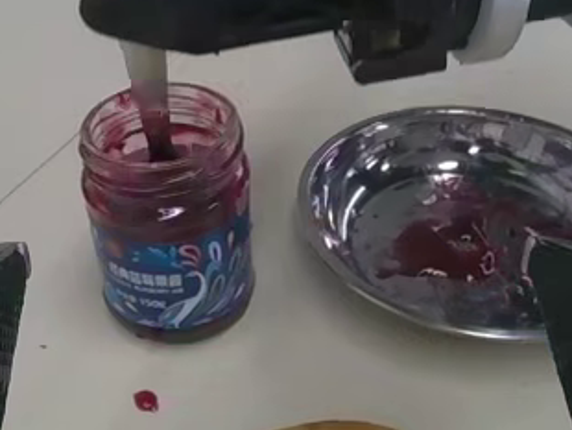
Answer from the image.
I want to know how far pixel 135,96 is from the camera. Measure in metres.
0.237 meters
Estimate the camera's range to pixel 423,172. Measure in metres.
0.331 meters
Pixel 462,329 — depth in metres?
0.246 meters
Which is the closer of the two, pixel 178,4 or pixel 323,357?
pixel 178,4
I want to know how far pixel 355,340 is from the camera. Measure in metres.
0.266 meters
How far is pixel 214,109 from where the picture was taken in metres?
0.239 meters
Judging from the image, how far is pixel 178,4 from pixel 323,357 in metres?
0.132 meters
